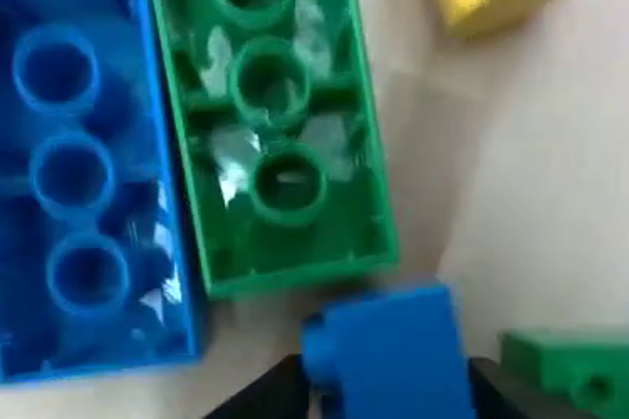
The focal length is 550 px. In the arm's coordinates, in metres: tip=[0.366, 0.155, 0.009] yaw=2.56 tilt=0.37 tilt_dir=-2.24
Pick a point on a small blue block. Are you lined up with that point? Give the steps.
Small blue block: at (398, 406)
Going straight down, the gripper lands at: (390, 381)
Offset right in the picture ≈ -0.002 m
Offset up in the picture ≈ 0.002 m
Picture right, in the arm's axes = (cos(yaw), sin(yaw)) = (cos(2.56), sin(2.56)) = (-0.836, 0.549)
Picture up, in the arm's axes = (-sin(yaw), cos(yaw)) = (-0.549, -0.836)
Move = offset right × picture right + offset up × picture up = -0.002 × (-0.836, 0.549) + 0.002 × (-0.549, -0.836) = (0.001, -0.003) m
Target = tip + move = (0.366, 0.155) + (0.001, -0.003) = (0.367, 0.152) m
Length of the move = √(0.001² + (-0.003)²) = 0.003 m
Lined up (within 0.02 m)? 0.003 < 0.02, so yes
